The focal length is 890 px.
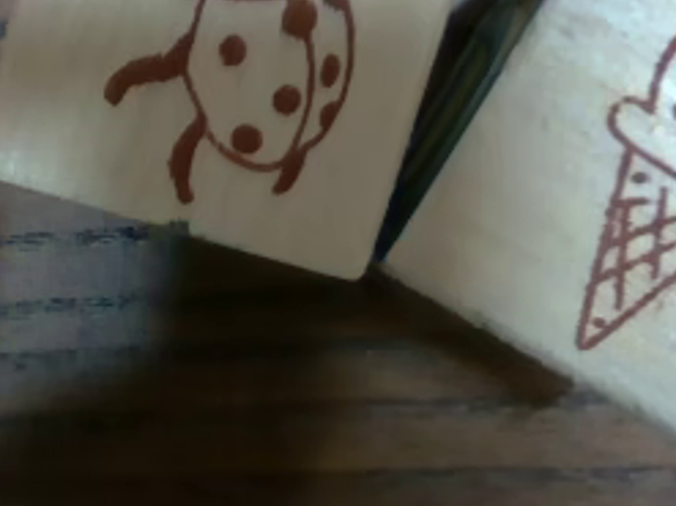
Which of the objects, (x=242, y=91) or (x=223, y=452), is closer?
(x=242, y=91)

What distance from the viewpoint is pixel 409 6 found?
0.208 feet

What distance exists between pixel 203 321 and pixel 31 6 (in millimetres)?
42

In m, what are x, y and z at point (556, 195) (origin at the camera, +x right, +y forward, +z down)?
(0.015, 0.065, -0.004)

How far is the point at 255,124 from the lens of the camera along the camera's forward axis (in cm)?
6.3

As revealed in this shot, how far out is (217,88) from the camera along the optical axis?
0.206ft

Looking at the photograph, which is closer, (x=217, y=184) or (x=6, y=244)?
(x=217, y=184)

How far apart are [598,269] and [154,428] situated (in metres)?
0.051

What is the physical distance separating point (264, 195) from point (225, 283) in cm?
3.2

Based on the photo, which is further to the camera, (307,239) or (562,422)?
(562,422)

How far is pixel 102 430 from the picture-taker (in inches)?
3.74

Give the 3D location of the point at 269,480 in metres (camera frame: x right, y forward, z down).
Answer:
(-0.008, 0.097, 0.025)

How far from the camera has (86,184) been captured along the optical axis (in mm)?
63

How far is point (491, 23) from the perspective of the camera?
8.0 centimetres

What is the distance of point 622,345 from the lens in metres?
0.067

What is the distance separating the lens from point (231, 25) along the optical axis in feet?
0.205

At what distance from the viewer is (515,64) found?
0.065m

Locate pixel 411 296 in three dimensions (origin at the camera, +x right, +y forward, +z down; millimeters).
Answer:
(7, 96, 5)

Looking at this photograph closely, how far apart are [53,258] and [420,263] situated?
45 mm

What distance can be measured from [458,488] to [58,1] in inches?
2.59
